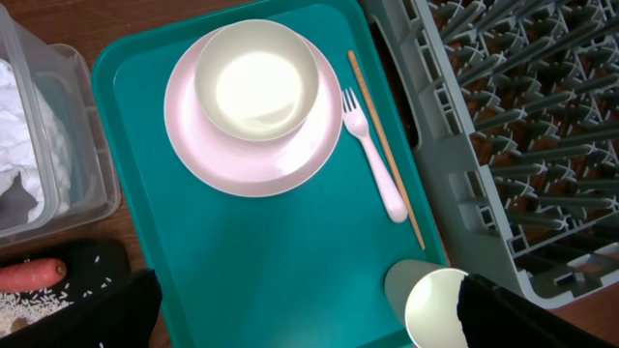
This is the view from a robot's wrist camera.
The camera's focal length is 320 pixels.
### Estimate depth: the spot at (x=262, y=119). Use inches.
About 13.5 in

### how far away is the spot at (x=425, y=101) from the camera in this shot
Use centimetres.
About 30.7 cm

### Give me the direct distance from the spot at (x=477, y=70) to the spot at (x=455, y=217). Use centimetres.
About 14.9 cm

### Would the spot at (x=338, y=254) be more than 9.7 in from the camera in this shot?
Yes

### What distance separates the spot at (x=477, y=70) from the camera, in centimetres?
About 30.8 cm

